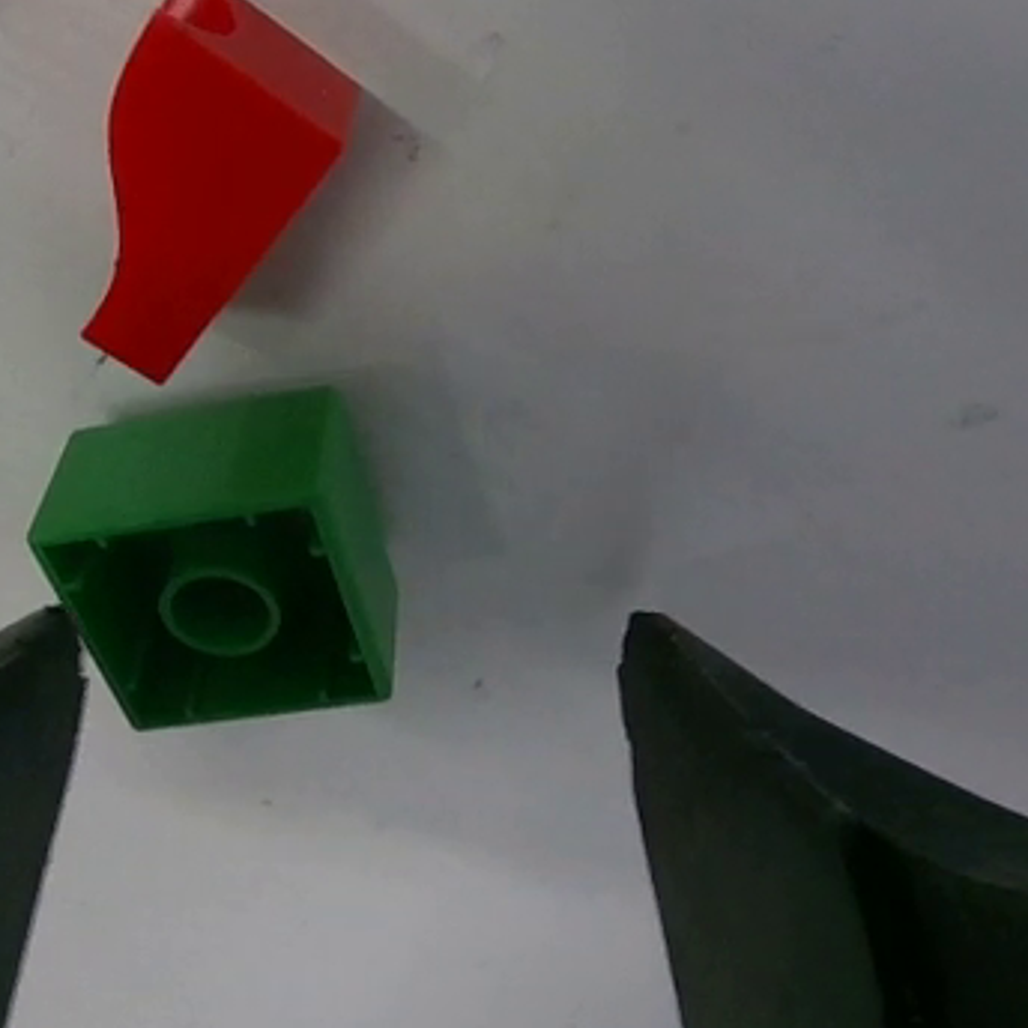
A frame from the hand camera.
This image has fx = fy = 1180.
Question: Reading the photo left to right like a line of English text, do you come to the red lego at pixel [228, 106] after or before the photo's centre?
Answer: Before

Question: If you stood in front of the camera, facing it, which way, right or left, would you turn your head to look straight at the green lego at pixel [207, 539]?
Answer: Right

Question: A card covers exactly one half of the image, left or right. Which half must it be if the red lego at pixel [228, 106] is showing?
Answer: Right

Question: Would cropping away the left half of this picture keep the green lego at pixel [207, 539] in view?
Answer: No

